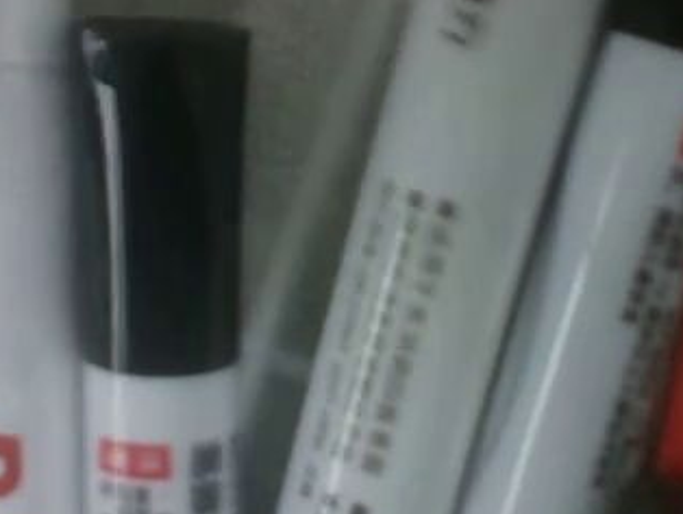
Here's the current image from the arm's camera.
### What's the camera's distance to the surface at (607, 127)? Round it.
4 inches

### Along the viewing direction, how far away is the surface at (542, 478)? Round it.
4 inches

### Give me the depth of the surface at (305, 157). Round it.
5 inches

